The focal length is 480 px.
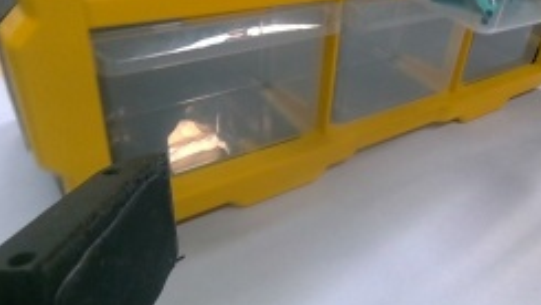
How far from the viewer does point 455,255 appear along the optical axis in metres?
0.241

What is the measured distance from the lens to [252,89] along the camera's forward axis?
0.248 metres

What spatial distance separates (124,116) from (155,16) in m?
0.050

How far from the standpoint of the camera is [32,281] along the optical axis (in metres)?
0.063

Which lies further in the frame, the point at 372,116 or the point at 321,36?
the point at 372,116

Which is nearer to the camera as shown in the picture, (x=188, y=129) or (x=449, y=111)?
(x=188, y=129)

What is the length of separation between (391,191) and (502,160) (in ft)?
0.311

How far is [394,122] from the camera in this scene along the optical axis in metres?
0.309

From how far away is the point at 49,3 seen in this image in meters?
0.166

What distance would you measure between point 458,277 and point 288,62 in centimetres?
13.9

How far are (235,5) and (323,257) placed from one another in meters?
0.125

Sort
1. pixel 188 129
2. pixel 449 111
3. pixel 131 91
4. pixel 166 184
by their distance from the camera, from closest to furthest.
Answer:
pixel 166 184 → pixel 131 91 → pixel 188 129 → pixel 449 111

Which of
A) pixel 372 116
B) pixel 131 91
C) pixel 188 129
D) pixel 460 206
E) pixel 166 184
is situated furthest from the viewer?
pixel 372 116

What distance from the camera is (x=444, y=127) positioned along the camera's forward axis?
0.345 meters

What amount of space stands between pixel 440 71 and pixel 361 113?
75 millimetres

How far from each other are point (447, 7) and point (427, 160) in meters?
0.139

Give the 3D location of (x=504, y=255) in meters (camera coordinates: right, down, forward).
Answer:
(0.125, 0.055, 0.241)

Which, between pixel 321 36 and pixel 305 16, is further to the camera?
pixel 321 36

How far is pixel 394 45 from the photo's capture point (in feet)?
0.928

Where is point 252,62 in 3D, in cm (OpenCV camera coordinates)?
(-0.8, -4.4, 24.0)

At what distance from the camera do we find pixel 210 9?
0.201 metres

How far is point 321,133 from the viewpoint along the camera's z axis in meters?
0.283

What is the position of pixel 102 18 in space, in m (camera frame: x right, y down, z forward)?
(-0.059, -0.048, 0.180)
